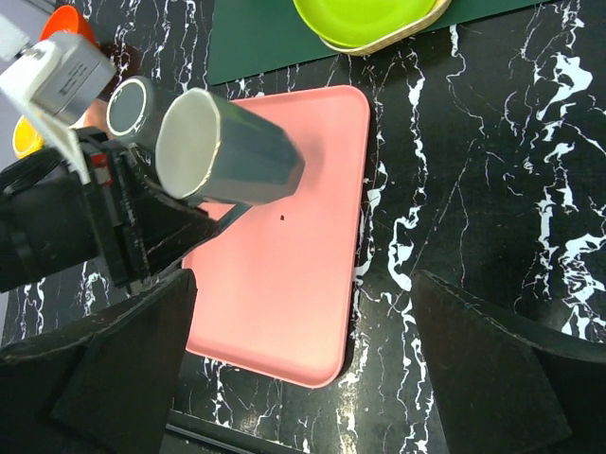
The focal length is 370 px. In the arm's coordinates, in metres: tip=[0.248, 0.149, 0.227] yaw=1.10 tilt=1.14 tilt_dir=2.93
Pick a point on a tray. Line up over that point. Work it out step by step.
Tray: pixel (285, 285)
Where the gripper would land: (422, 294)
Error right in the picture ≈ -0.141 m
Error up in the picture ≈ 0.013 m
Picture right, in the arm's axes = (cos(yaw), sin(yaw)) = (cos(1.10), sin(1.10)) = (0.454, 0.891)
Picture up, in the arm's axes = (-sin(yaw), cos(yaw)) = (-0.891, 0.454)
Move = error right × picture right + error up × picture up = -0.141 × (0.454, 0.891) + 0.013 × (-0.891, 0.454) = (-0.076, -0.120) m
Target = tip + move = (0.248, 0.149) + (-0.076, -0.120) = (0.172, 0.029) m
Distance to move = √((-0.076)² + (-0.120)²) = 0.142 m
Lined up already (within 0.02 m)? 0.142 ≥ 0.02, so no
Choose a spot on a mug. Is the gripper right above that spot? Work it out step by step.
Mug: pixel (238, 161)
Where the gripper would land: (422, 294)
Error right in the picture ≈ -0.091 m
Error up in the picture ≈ 0.093 m
Picture right, in the arm's axes = (cos(yaw), sin(yaw)) = (cos(1.10), sin(1.10)) = (0.454, 0.891)
Picture up, in the arm's axes = (-sin(yaw), cos(yaw)) = (-0.891, 0.454)
Move = error right × picture right + error up × picture up = -0.091 × (0.454, 0.891) + 0.093 × (-0.891, 0.454) = (-0.124, -0.039) m
Target = tip + move = (0.248, 0.149) + (-0.124, -0.039) = (0.124, 0.110) m
Distance to move = √((-0.124)² + (-0.039)²) = 0.130 m
Lined up (within 0.02 m)? 0.130 ≥ 0.02, so no
